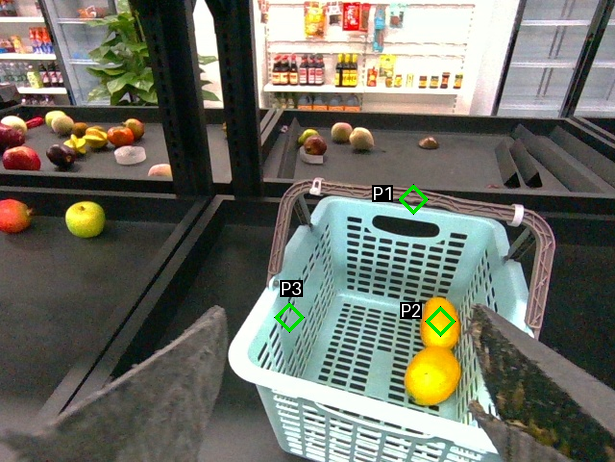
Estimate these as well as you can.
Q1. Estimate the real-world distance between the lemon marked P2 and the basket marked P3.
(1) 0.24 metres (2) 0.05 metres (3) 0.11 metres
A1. 1

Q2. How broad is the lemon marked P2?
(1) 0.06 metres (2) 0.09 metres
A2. 1

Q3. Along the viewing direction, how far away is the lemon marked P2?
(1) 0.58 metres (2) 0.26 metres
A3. 1

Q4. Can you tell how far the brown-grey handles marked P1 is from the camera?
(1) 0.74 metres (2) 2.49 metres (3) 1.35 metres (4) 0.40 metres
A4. 4

